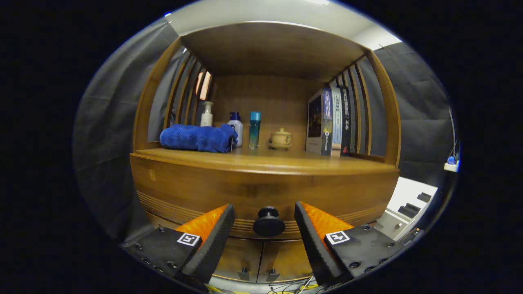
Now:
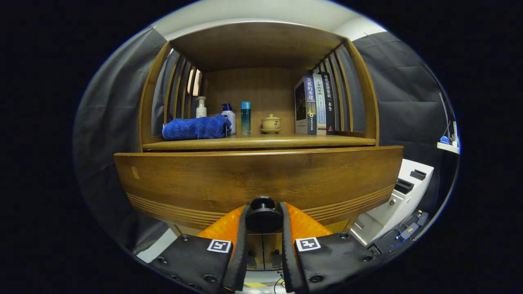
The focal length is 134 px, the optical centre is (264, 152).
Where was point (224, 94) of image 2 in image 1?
[233, 101]
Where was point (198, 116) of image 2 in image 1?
[203, 123]
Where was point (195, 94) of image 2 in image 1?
[202, 98]
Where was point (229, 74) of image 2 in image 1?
[241, 80]
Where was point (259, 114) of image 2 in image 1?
[268, 127]
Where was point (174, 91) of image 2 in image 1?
[179, 93]
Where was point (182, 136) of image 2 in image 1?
[181, 146]
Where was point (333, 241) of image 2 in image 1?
on the gripper
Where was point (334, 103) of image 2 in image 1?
[351, 121]
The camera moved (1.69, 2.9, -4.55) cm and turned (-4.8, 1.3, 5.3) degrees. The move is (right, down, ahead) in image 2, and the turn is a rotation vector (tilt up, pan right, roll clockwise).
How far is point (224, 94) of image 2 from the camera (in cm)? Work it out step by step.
In image 1: (233, 101)
Lens distortion: too large to triangulate
Depth by eye ≈ 57.4 cm
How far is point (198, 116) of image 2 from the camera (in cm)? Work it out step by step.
In image 1: (203, 123)
Lens distortion: too large to triangulate
Depth by eye ≈ 49.7 cm
